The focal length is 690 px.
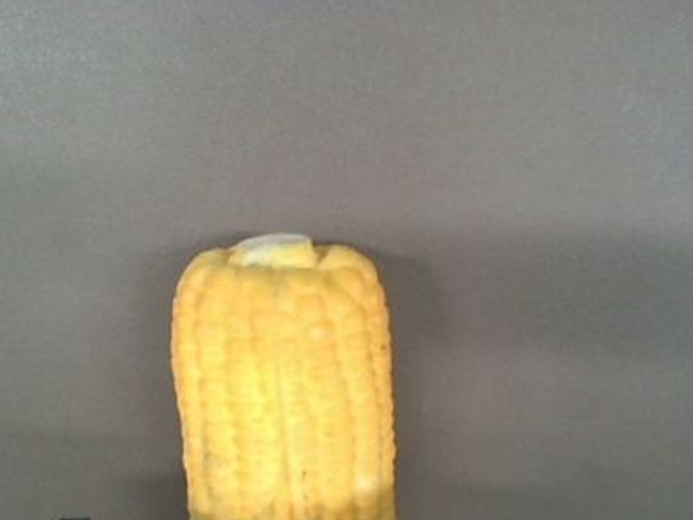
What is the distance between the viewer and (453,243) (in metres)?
0.181

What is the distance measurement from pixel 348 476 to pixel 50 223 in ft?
0.330

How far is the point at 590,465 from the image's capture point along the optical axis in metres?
0.192

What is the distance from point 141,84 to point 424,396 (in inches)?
4.32

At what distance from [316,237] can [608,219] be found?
3.02 inches

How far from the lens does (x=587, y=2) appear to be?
0.172m

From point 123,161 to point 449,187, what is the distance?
0.274 ft

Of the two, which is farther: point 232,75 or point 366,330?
point 232,75

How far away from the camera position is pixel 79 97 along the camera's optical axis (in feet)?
0.571

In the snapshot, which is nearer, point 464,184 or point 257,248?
point 257,248

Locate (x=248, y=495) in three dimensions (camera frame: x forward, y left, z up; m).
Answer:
(0.145, 0.021, -0.050)

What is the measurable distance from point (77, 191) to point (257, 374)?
7.5cm

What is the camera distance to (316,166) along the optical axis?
17.8cm

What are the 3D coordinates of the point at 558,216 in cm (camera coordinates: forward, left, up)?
(18.0, -5.5, 1.1)

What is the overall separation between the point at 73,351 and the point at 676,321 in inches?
6.42

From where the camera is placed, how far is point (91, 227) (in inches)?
7.05

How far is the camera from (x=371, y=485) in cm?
15.2

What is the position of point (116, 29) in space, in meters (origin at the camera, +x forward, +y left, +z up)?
(0.172, 0.057, 0.057)

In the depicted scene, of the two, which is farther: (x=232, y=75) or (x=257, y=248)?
(x=232, y=75)

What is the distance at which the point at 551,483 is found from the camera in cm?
19.2

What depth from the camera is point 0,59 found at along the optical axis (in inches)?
6.79
